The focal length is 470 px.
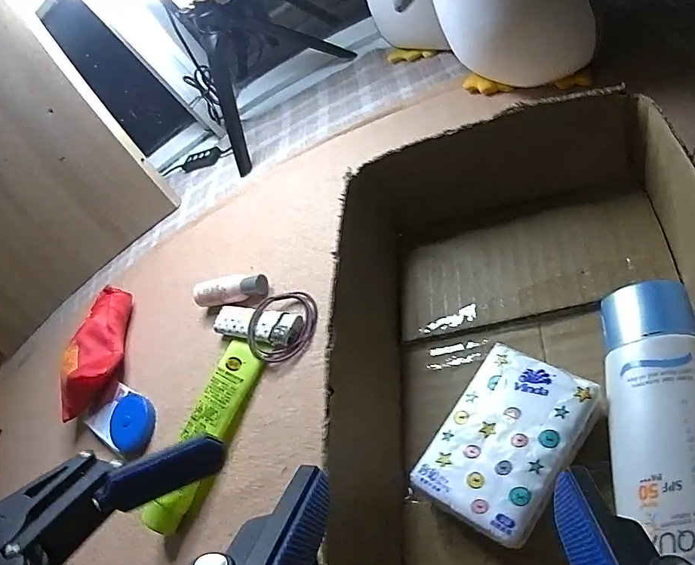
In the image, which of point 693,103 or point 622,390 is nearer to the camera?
point 622,390

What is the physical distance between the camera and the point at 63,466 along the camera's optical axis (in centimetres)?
17.3

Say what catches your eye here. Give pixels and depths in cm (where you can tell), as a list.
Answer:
- hair tie (268, 326)
- open cardboard box (339, 360): 20.4 cm
- green tube (216, 421): 29.6 cm
- patterned tissue pack (506, 449): 16.4 cm
- white sunscreen bottle (664, 421): 13.7 cm
- red pouch (93, 352): 40.2 cm

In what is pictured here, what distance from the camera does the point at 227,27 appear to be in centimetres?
42.6

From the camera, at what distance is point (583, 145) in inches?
8.88

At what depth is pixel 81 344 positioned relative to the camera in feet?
1.34

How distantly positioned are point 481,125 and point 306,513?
0.682 ft

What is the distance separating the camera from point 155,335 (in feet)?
1.37

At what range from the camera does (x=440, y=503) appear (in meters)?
0.17

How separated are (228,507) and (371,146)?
0.30 metres

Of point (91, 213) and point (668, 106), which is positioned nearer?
point (668, 106)

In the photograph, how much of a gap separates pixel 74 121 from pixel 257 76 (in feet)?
0.80

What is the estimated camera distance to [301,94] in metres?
0.53

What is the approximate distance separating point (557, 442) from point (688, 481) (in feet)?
0.18

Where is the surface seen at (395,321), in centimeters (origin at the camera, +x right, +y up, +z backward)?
(2.7, -2.2, -25.9)

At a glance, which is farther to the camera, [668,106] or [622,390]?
[668,106]

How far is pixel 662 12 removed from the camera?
0.31m

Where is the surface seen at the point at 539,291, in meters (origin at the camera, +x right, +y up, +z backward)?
(0.098, -0.003, -0.225)
